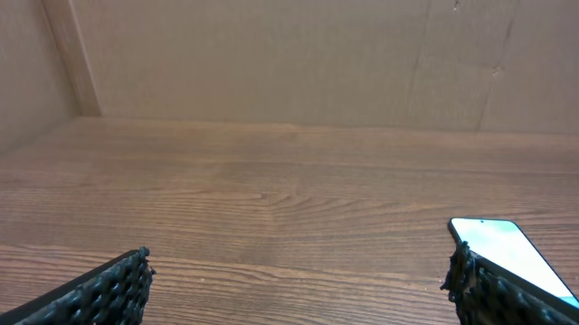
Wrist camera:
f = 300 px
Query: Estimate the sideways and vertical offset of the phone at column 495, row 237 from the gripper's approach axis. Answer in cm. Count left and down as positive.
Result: -22.7, 14.4
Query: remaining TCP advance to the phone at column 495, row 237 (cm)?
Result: 18.3
